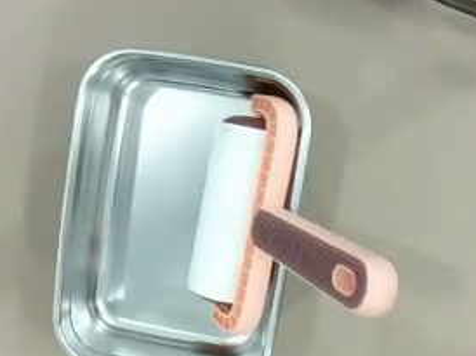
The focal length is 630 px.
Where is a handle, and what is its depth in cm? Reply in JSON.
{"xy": [346, 271], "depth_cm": 24.6}
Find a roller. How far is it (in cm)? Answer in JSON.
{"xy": [249, 231], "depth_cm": 34.2}
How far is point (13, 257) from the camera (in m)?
0.401
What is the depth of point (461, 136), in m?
0.383
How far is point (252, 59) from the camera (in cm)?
38.0
